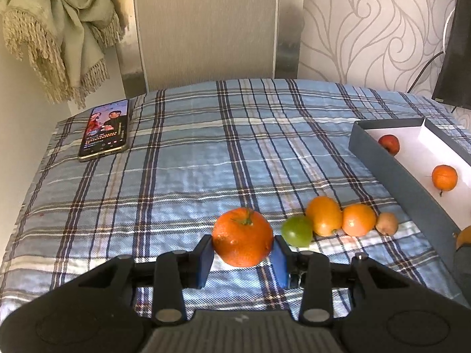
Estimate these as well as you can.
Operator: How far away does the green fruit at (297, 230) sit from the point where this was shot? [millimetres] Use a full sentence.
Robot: The distance between the lens and the green fruit at (297, 230) is 204 mm.
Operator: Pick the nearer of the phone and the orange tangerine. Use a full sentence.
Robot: Comparing the phone and the orange tangerine, the smaller distance from the camera belongs to the orange tangerine.
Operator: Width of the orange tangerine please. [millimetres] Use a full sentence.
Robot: For the orange tangerine, the width is 36 mm.
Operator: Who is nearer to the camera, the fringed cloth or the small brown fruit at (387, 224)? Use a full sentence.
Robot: Between the fringed cloth and the small brown fruit at (387, 224), the one more in the foreground is the small brown fruit.
